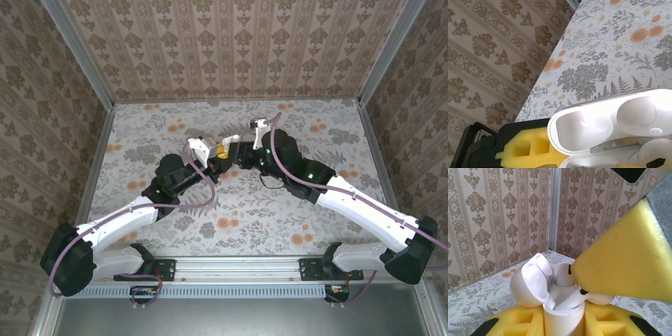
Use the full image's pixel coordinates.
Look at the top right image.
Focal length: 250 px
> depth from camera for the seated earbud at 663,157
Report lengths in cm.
9.1
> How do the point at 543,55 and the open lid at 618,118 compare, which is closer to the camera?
open lid at 618,118
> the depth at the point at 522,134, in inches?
5.2
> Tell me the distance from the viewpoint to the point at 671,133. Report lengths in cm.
9.5
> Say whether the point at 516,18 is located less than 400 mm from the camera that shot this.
No
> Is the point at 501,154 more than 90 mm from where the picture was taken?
Yes
